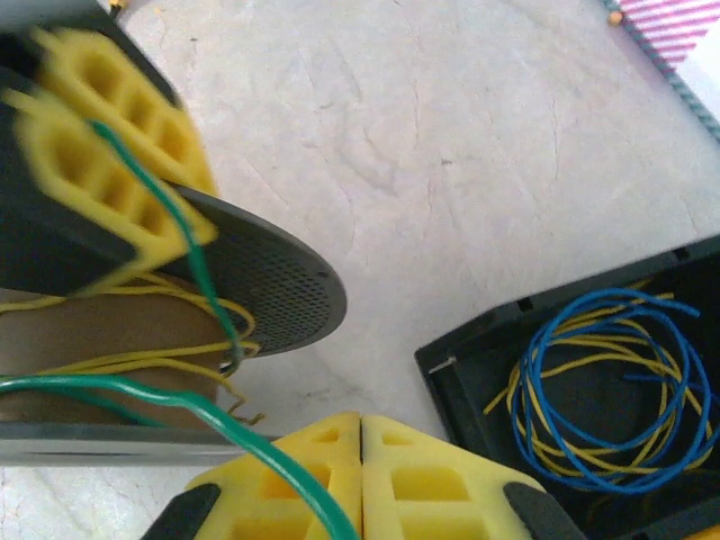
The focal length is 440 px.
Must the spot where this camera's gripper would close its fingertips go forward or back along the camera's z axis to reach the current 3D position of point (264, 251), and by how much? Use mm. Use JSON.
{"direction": "forward", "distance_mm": 57}

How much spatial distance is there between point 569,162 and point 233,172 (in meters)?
0.27

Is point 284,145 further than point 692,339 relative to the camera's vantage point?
Yes

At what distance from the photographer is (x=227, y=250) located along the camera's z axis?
0.15 m

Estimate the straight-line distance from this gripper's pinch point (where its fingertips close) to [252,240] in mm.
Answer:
76

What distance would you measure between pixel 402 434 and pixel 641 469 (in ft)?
0.74

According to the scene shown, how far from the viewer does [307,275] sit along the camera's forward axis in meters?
0.17

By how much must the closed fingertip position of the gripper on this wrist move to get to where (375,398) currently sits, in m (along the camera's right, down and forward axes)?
(0.012, 0.048, 0.197)

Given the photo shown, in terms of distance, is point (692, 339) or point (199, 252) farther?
point (692, 339)

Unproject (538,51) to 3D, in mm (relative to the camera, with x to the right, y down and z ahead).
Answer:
(162, -194, 387)

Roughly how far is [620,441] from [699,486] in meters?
0.06

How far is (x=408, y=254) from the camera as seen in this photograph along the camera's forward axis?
32.4 cm

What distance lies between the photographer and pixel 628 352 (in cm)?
27.5

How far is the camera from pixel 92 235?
0.299 ft

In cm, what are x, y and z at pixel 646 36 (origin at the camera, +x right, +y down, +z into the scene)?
(26.3, -21.2, 39.6)

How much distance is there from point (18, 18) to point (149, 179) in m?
0.04

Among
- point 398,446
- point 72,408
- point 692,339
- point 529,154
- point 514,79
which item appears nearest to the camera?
point 398,446

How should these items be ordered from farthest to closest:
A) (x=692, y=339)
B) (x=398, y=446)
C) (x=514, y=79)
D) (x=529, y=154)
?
(x=514, y=79)
(x=529, y=154)
(x=692, y=339)
(x=398, y=446)

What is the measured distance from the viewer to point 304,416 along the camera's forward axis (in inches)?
11.34

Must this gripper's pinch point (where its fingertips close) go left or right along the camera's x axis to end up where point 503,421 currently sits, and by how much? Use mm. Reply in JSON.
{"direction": "right", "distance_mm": 89}

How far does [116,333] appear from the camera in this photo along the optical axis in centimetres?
14.2

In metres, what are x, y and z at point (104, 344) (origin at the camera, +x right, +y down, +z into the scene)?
(-0.080, 0.023, 0.140)

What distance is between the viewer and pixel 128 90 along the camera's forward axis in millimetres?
107

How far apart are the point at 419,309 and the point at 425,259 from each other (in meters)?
0.04

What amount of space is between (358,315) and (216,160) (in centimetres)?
17.7

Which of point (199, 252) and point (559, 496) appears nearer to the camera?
point (199, 252)

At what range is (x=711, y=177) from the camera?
33.4cm
